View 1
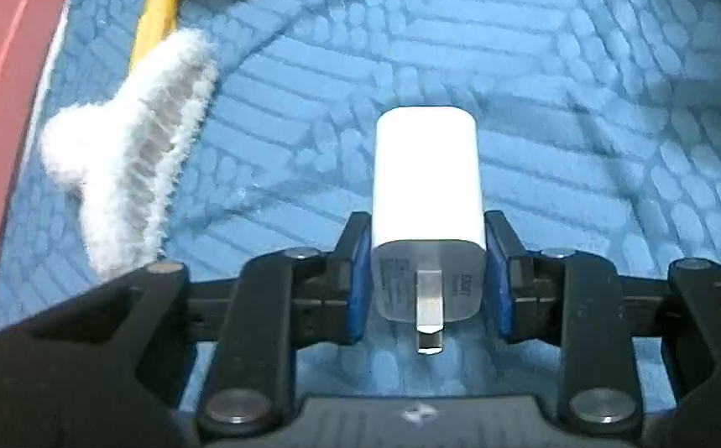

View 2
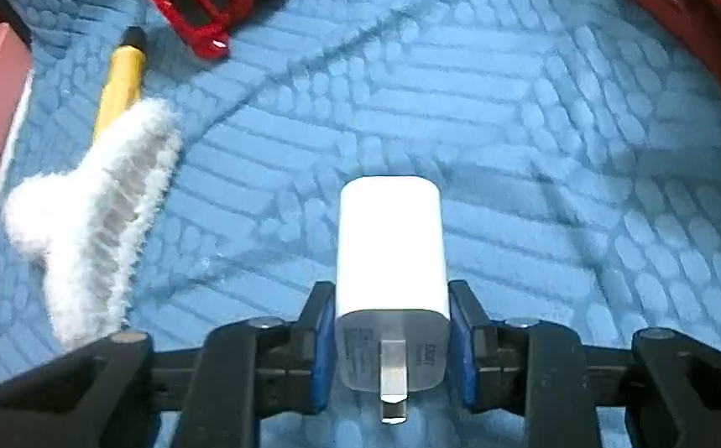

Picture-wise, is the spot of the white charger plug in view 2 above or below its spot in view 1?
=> below
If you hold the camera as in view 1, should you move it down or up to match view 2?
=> up
